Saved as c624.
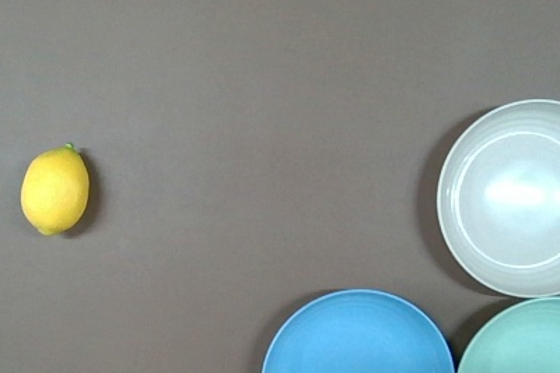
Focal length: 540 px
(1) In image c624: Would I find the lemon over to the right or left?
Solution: Left
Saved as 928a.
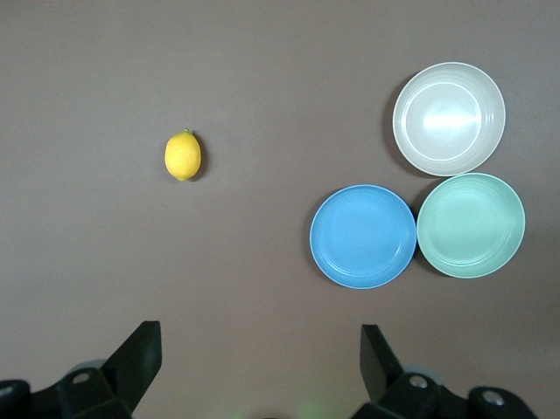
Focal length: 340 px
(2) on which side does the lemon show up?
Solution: Left
